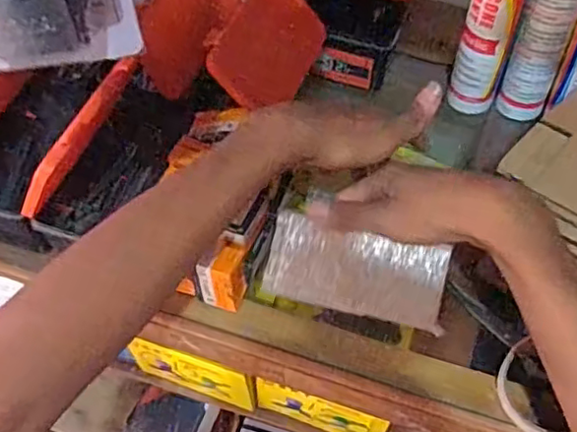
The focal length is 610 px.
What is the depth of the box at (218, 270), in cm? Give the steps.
Edge pixels: (223, 236), (223, 310)
Actual size ~ 5.9 cm
Size in the image = 310 - 236 = 74 px
Distance = focal length * actual size / size in the image = 610 * 5.9 / 74 = 48.6 cm
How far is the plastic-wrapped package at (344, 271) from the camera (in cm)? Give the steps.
Edge pixels: (268, 250), (443, 293)
Actual size ~ 13.2 cm
Size in the image = sqrt((443 - 268)**2 + (293 - 250)**2) = 180 px
Distance = focal length * actual size / size in the image = 610 * 13.2 / 180 = 44.7 cm
